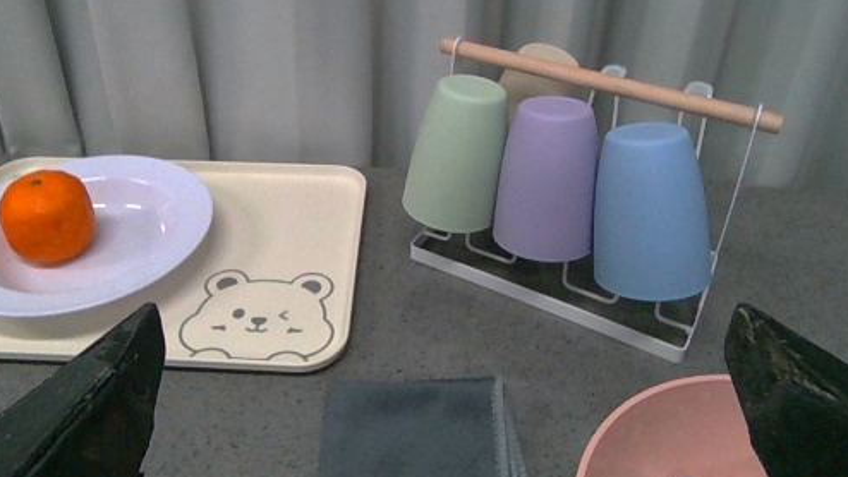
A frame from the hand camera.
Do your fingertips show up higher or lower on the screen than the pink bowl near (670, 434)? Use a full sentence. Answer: In the photo, the fingertips appear higher than the pink bowl near (670, 434).
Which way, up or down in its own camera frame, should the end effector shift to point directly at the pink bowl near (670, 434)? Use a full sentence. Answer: Going by the hand-eye camera, the hand must shift toward the pink bowl down.
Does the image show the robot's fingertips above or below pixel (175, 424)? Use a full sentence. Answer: In the image, the robot's fingertips are above pixel (175, 424).
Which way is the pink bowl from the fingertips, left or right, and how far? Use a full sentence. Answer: The side offset from the fingertips to the pink bowl works out to 148 millimeters right.
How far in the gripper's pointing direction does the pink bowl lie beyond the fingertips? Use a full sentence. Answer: The remaining forward travel before the fingers are even with the pink bowl is 167 millimeters.
